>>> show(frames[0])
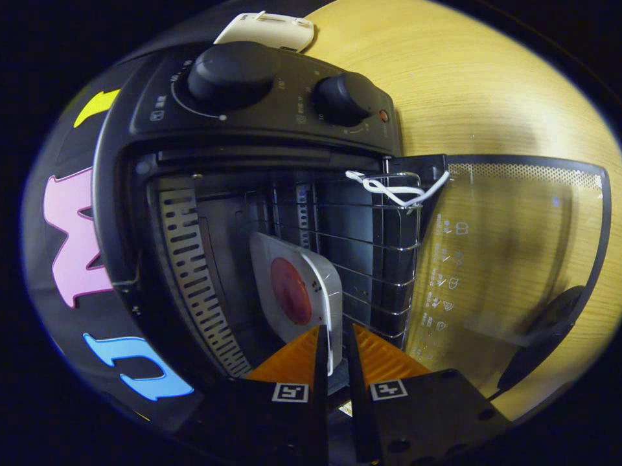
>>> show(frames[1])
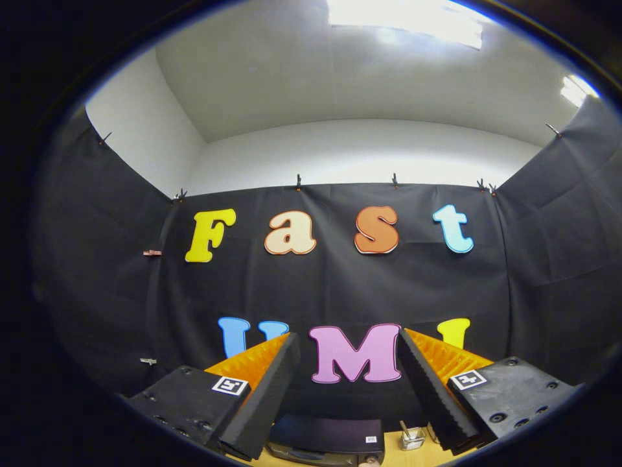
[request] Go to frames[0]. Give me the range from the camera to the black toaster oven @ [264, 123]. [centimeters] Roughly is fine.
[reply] 8
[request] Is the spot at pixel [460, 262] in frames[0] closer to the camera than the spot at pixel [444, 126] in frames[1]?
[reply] Yep.
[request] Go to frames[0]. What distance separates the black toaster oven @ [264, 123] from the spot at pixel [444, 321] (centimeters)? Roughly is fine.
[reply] 20
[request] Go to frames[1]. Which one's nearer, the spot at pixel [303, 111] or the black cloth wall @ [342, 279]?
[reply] black cloth wall @ [342, 279]
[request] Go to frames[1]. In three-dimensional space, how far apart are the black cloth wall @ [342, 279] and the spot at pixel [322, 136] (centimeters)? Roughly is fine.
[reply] 141
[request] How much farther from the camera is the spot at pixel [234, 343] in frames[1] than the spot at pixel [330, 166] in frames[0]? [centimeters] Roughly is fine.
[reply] 60
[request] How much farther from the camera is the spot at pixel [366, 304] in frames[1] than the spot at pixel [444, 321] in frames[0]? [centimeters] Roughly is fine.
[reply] 57
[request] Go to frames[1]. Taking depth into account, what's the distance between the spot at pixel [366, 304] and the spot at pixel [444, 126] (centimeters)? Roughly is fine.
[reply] 198
